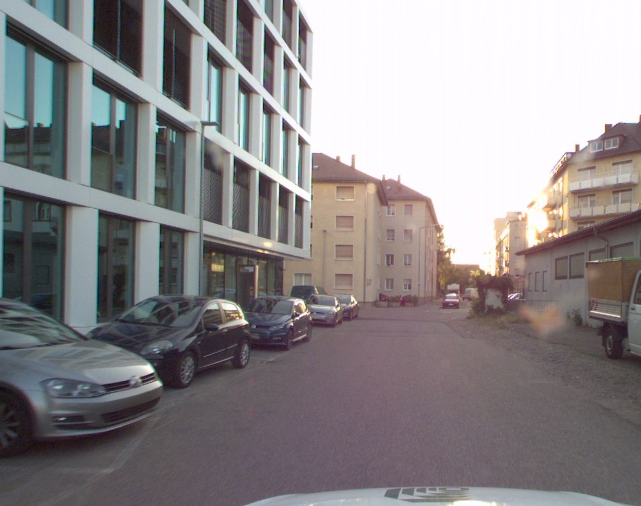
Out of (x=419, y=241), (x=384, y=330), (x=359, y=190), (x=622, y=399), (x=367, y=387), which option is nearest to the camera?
(x=622, y=399)

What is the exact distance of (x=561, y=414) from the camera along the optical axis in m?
5.87

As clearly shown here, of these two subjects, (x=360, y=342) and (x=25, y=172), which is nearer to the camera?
(x=25, y=172)

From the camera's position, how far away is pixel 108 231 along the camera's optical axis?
15360 millimetres

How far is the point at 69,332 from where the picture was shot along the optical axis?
7.09 meters

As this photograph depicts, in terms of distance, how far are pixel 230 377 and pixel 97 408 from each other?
15.3 feet

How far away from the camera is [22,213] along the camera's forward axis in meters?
12.8

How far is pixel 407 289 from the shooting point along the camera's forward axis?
64.9m

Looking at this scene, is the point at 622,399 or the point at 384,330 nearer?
the point at 622,399

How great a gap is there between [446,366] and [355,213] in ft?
131

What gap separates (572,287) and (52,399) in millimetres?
20469

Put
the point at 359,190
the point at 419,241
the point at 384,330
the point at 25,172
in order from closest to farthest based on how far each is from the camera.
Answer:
the point at 25,172, the point at 384,330, the point at 359,190, the point at 419,241

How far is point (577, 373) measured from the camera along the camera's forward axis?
8.75 metres

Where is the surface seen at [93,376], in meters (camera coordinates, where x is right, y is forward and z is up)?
(-2.21, 5.68, -1.25)

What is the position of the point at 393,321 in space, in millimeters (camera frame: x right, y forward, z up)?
(4400, 29653, -3914)

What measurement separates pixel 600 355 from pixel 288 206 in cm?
2090

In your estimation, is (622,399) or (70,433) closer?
(70,433)

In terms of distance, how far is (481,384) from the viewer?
27.1ft

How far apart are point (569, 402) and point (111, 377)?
562 cm

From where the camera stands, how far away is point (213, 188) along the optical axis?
20967 millimetres

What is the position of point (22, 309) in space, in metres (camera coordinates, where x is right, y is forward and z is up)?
(-3.51, 7.08, -0.72)

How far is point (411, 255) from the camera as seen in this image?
213 ft

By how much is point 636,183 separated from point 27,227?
49700 millimetres
